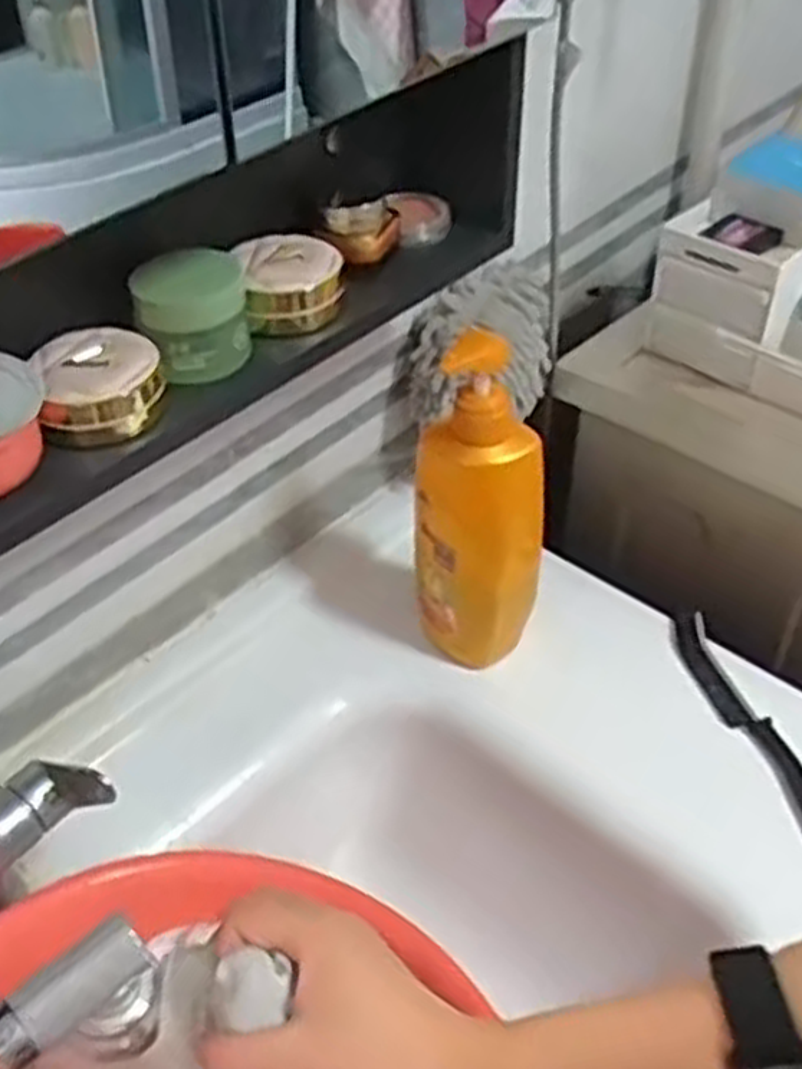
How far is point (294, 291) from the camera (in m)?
0.618
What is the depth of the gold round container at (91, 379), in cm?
57.1
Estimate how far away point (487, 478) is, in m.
0.701
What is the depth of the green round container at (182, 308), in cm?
58.6
